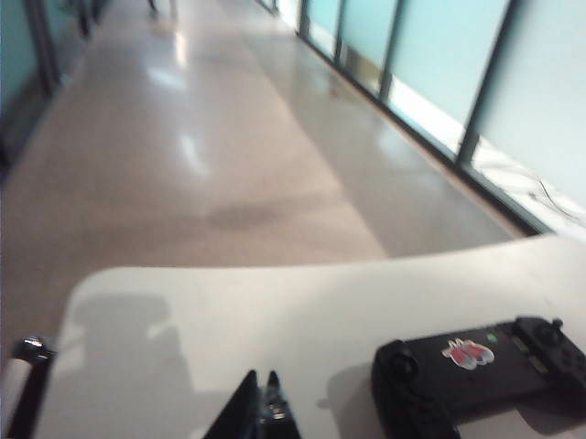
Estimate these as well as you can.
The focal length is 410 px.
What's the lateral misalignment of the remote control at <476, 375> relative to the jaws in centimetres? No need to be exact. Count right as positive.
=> +17
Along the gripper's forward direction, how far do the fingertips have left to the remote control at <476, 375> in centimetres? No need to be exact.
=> 21
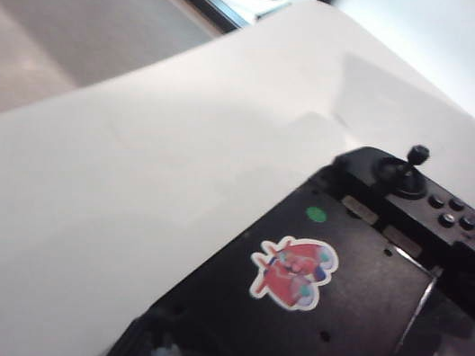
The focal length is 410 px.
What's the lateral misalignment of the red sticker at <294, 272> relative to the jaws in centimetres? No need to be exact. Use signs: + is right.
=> +5
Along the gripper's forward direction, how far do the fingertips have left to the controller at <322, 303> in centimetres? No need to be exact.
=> 7
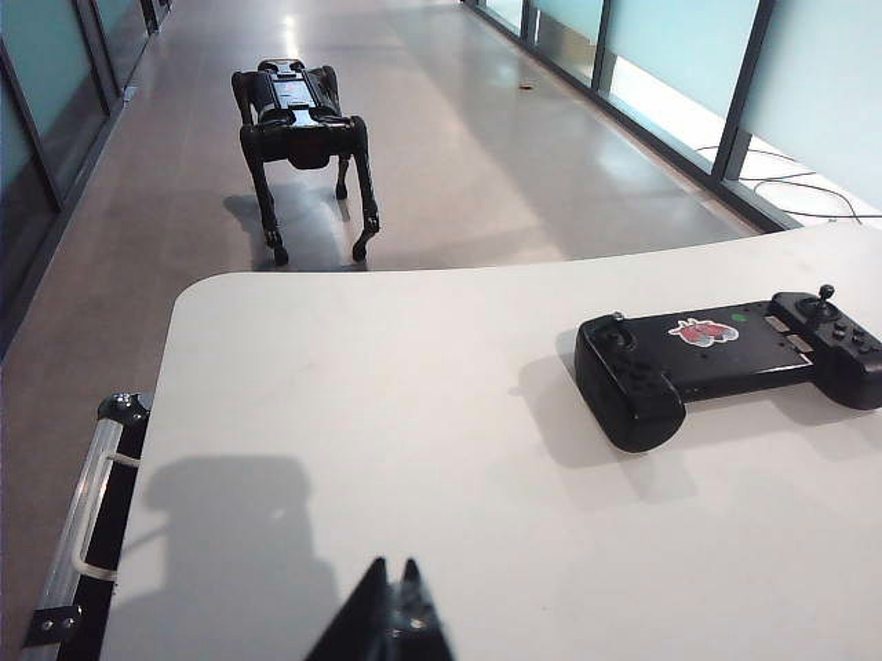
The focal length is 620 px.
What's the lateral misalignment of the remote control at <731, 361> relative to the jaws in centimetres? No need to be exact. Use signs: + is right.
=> +20
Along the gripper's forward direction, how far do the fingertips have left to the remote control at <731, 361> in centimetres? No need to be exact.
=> 32
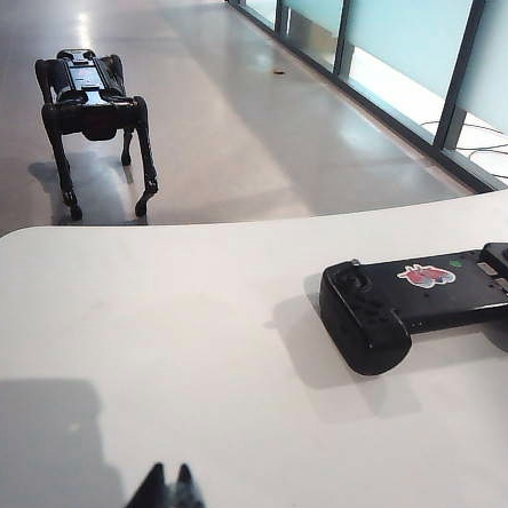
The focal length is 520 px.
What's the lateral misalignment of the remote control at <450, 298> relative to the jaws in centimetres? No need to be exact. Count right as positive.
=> +21
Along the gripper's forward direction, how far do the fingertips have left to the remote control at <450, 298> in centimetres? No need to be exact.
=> 32
